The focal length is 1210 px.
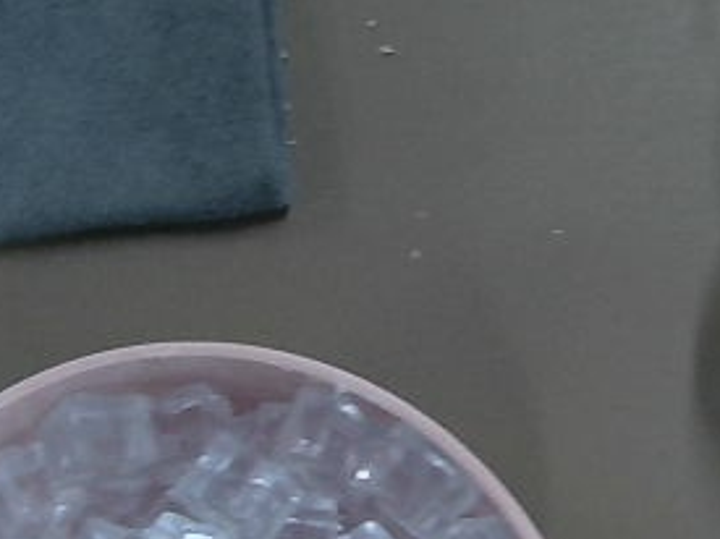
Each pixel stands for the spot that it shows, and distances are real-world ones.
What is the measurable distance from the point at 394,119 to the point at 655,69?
3.37 inches

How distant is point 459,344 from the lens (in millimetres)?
387

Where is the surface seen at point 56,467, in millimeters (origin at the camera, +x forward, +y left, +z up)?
(329, 82, -54)

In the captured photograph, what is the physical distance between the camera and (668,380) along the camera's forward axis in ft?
1.236

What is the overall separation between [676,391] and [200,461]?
150 mm

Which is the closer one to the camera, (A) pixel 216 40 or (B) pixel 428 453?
(B) pixel 428 453

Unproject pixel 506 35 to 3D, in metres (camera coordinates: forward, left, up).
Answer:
(0.395, -0.048, 0.076)

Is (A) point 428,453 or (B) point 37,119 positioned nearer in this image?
(A) point 428,453

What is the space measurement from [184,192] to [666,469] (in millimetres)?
176

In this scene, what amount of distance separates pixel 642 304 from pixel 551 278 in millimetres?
30

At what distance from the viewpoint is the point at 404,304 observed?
15.39 inches

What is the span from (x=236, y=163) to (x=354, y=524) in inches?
4.82

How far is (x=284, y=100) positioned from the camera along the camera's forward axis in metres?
0.401

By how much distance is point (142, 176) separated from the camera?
1.296 feet

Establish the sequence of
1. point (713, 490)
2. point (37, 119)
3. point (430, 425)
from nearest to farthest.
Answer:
point (430, 425)
point (713, 490)
point (37, 119)

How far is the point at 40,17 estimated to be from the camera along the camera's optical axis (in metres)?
0.407

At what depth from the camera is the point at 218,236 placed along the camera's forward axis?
40.1 centimetres

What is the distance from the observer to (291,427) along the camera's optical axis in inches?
13.14

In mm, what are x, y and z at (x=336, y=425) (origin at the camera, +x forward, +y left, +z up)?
(322, 6, -42)

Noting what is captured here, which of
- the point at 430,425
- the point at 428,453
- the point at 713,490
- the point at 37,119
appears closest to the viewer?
the point at 430,425

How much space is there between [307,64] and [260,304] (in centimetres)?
8.1

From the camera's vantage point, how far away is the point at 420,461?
313 millimetres

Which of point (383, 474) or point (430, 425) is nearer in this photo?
point (430, 425)
